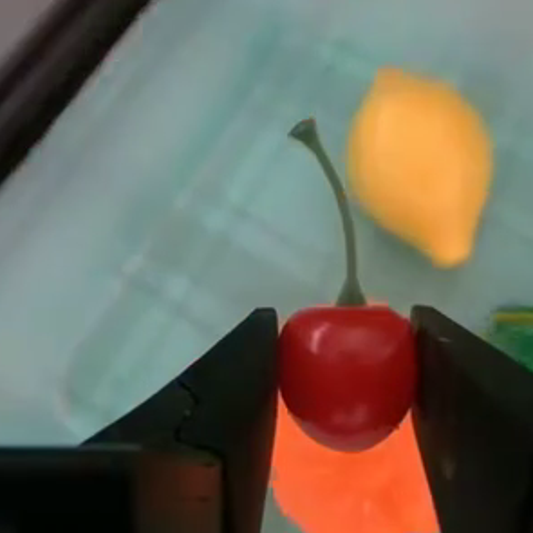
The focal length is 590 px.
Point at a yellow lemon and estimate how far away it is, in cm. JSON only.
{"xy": [418, 140], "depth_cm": 16.5}
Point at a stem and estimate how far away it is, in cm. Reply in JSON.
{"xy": [306, 134], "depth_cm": 21.2}
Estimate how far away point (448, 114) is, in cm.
16.7
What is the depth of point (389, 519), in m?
0.130
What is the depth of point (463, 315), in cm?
18.9
